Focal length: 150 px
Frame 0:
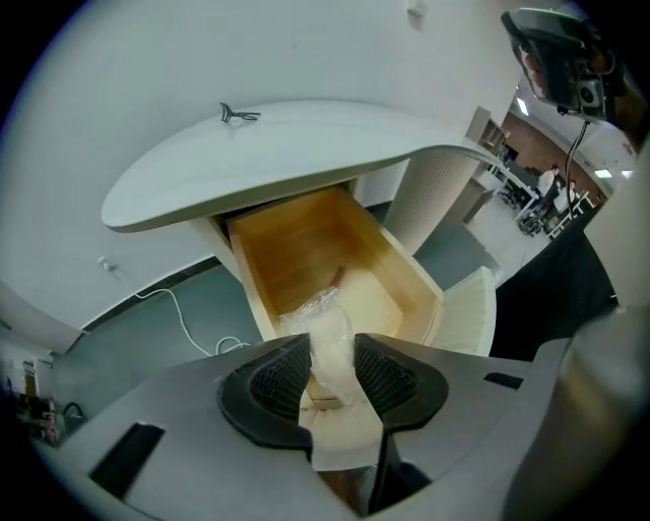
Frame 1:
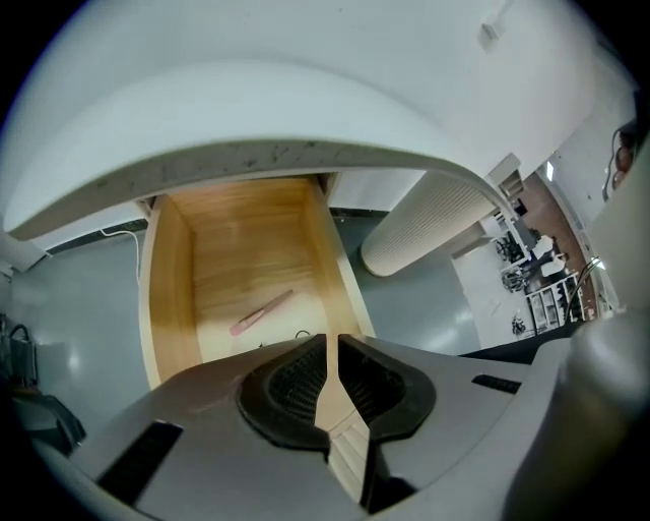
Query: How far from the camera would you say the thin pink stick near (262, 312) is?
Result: 21.7 centimeters
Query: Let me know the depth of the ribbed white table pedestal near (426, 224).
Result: 56.4 centimeters
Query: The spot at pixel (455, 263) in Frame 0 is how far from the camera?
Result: 105.4 centimeters
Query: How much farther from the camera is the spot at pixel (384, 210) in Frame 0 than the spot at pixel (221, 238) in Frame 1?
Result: 96.7 centimeters
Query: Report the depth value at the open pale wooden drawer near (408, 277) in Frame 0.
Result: 22.4 centimeters
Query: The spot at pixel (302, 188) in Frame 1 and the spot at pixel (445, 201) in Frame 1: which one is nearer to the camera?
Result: The spot at pixel (302, 188) in Frame 1
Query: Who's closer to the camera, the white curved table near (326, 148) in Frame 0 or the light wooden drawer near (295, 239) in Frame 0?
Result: The white curved table
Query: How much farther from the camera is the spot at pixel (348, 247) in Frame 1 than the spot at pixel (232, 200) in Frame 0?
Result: 93.3 centimeters
